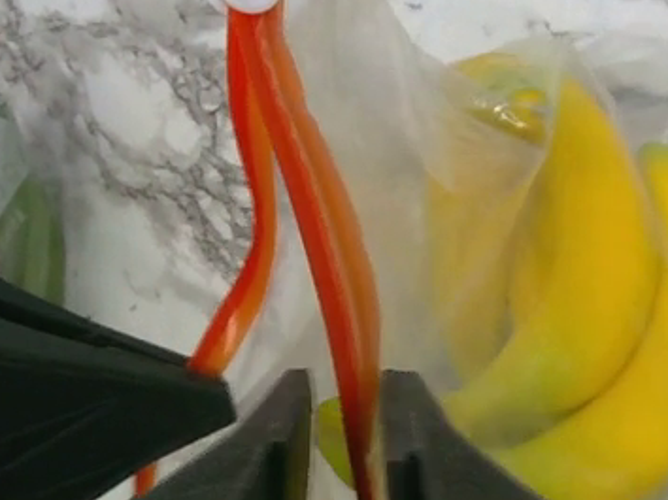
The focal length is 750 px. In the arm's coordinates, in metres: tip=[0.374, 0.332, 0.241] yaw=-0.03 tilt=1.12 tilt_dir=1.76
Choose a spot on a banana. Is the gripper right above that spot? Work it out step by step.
Banana: at (587, 259)
Going straight down, the gripper lands at: (485, 401)
Error right in the picture ~ 0.035 m
Error up in the picture ~ 0.045 m
Picture right, in the arm's axes = (cos(yaw), sin(yaw)) = (cos(-0.03), sin(-0.03)) = (1.000, -0.030)
Picture up, in the arm's axes = (-sin(yaw), cos(yaw)) = (0.030, 1.000)
Move = error right * picture right + error up * picture up = 0.035 * (1.000, -0.030) + 0.045 * (0.030, 1.000) = (0.036, 0.044) m
Goal = tip + move = (0.374, 0.332) + (0.036, 0.044) = (0.410, 0.376) m
Length of the move = sqrt(0.036**2 + 0.044**2) = 0.057 m
Lined up (within 0.02 m)? 0.057 >= 0.02, so no
